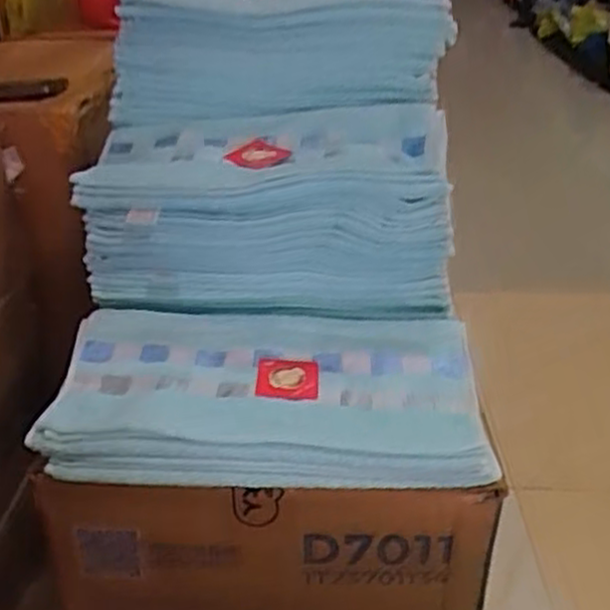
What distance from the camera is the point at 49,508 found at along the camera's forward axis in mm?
624

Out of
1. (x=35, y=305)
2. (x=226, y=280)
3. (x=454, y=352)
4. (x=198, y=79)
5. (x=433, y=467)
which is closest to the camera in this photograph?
(x=433, y=467)

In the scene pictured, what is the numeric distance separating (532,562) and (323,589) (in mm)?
503

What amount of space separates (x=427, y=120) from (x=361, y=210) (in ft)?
0.47

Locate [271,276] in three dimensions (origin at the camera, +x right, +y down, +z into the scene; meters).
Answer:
(-0.032, -0.027, 0.722)

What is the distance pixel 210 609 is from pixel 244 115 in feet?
1.63

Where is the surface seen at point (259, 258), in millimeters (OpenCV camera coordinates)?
(-42, -43, 711)

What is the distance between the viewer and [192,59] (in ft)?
2.60

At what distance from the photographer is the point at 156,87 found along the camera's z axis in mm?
820

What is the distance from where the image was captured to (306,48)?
2.656 ft

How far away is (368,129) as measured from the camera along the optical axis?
79.1cm

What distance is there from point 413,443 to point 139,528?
8.96 inches

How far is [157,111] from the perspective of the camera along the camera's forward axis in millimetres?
832

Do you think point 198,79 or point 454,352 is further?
point 198,79

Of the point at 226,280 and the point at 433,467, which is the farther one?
the point at 226,280

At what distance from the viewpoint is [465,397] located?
2.004ft

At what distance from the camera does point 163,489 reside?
0.59 metres

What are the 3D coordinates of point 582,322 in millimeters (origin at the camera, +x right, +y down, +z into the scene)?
(520, 34, 1482)

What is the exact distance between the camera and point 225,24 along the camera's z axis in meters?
0.77

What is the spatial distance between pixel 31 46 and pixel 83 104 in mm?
307

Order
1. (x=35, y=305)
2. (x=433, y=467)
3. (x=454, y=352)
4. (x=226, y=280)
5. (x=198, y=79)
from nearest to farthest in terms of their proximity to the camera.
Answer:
(x=433, y=467) < (x=454, y=352) < (x=226, y=280) < (x=198, y=79) < (x=35, y=305)

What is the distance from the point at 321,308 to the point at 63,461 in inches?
10.83

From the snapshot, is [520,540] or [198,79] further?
[520,540]
